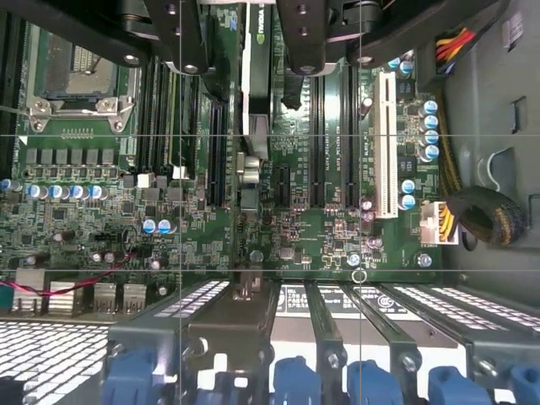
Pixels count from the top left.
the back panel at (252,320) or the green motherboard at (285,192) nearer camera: The back panel
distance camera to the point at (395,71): 20.4 cm
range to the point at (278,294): 16.4 cm
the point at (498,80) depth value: 15.7 cm
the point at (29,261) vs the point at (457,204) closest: The point at (457,204)
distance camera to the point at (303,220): 20.3 cm
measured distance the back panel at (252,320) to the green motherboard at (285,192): 10.6 cm
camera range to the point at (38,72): 22.2 cm
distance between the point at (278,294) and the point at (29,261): 15.5 cm
